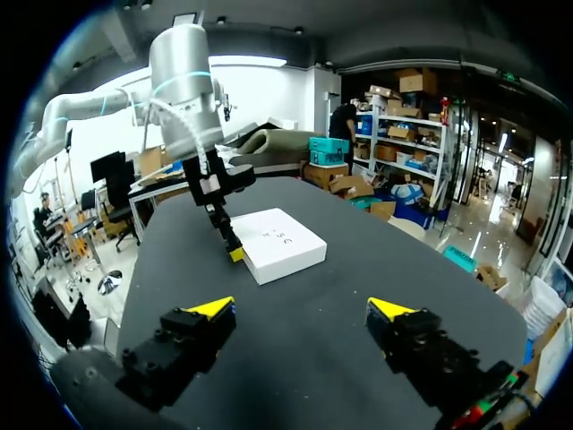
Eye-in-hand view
Say whether pixel (300,298) sits closer to the lens than pixel (272,183) does. Format: JSON
=> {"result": true}
Say whether pixel (325,109) sits closer to the lens than pixel (413,123) does. Format: JSON
=> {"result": false}
Say whether pixel (345,313) sits closer to the lens than pixel (329,183) does. Format: JSON
=> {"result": true}
Depth of pixel (295,136) from the viewer? In feet, please. Format: JSON
=> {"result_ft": 6.6}
Based on this photo, what's the distance between pixel (295,136) and pixel (272,183)? In feet, please. Format: JSON
=> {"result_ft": 4.5}
need distance pixel (300,298) to pixel (413,123)
In feet, please. Format: JSON
=> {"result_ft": 9.1}
